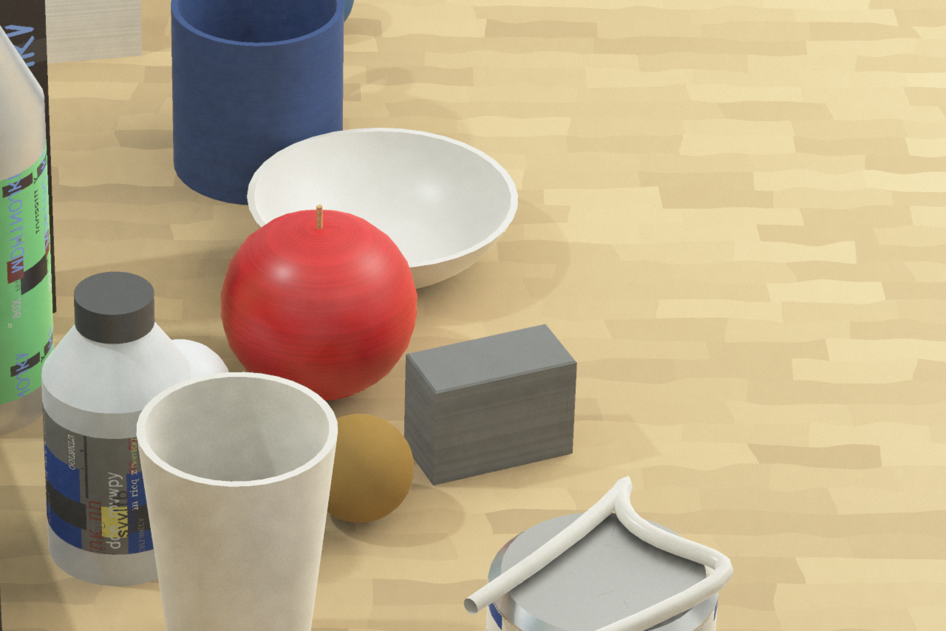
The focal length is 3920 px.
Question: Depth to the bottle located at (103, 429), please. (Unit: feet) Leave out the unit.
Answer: 5

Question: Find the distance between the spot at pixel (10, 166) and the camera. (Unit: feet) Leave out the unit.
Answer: 5

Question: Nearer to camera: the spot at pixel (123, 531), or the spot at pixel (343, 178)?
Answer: spot at pixel (123, 531)

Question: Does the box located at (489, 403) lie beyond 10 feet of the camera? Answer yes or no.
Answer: no

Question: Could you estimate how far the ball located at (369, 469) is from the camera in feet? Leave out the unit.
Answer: 5

